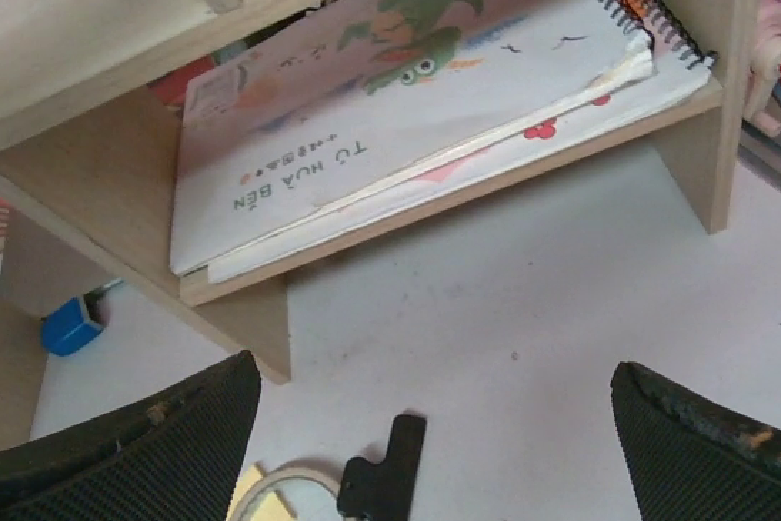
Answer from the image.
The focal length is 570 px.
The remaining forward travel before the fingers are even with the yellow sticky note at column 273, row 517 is 4.6 cm.
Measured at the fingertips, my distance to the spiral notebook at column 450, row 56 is 23.8 cm.
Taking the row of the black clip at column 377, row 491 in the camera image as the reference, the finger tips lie above it.
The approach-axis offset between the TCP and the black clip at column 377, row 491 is 5.1 cm.
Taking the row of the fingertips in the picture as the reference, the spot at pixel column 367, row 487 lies below it.
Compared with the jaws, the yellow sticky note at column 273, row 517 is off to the left.
